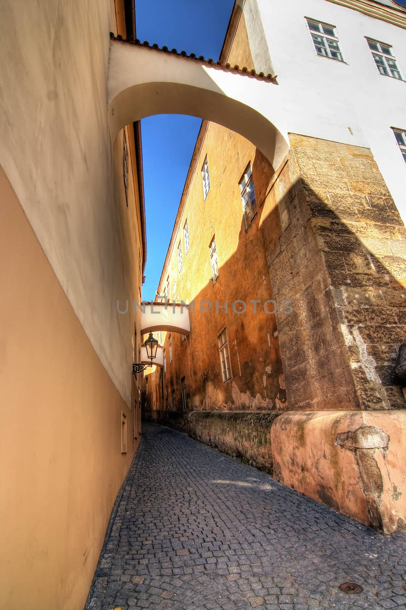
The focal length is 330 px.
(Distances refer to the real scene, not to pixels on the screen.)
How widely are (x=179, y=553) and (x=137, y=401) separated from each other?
9957mm

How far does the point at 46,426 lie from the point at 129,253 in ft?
22.3

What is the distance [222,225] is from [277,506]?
752 centimetres

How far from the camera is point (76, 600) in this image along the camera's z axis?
1.83 metres

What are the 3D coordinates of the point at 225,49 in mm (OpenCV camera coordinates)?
(599, -6792, 8852)

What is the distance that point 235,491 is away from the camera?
4.53m

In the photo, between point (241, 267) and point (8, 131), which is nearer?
point (8, 131)

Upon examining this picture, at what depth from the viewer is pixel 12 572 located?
105 cm

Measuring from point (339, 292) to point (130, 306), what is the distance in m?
5.19

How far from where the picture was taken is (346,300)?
14.0 ft

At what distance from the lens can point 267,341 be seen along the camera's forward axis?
6.43 meters

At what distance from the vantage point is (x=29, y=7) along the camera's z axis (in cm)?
146

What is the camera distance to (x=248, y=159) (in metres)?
7.53

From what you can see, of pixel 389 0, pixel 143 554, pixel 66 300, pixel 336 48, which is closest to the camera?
pixel 66 300

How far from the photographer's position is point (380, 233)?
491cm

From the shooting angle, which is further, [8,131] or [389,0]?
[389,0]

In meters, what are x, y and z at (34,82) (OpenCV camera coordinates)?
(-0.76, -1.00, 1.50)

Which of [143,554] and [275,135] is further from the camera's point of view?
[275,135]

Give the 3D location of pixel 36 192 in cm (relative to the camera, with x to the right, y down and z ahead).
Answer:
(-72, -49, 145)

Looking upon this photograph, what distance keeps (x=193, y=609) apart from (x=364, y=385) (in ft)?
9.15

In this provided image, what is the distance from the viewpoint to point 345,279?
4391 mm

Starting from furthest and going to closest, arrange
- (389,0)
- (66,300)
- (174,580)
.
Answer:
1. (389,0)
2. (174,580)
3. (66,300)

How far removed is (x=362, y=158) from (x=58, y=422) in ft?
20.5
